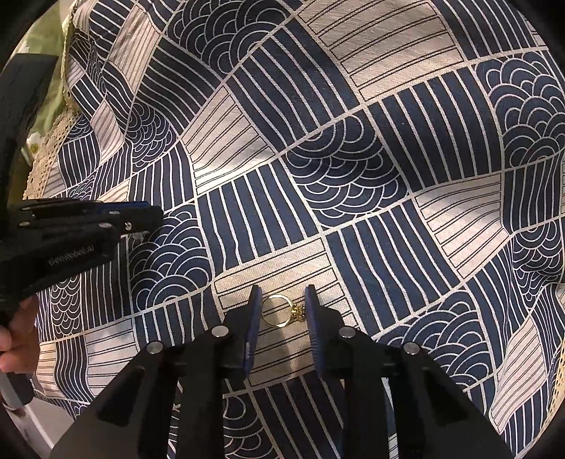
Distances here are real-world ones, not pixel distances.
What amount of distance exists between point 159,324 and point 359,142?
177mm

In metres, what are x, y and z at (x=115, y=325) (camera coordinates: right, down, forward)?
(-0.131, 0.072, 0.124)

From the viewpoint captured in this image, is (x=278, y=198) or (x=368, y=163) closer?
(x=368, y=163)

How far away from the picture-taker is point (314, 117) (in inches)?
4.86

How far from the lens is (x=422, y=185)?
0.125 m

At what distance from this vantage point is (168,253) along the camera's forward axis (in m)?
0.145

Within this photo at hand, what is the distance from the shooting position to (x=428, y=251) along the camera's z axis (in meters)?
0.121

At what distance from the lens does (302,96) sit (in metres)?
0.118

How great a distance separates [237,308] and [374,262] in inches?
3.36

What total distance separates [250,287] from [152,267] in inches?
3.14

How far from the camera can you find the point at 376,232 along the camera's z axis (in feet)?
0.434

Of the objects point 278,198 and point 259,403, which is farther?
point 278,198

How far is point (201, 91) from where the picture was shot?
0.140 meters

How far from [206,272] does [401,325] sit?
12.7 cm

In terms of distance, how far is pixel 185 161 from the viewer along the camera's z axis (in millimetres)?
182

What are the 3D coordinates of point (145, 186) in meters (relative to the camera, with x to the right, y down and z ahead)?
(-0.131, -0.047, 0.177)
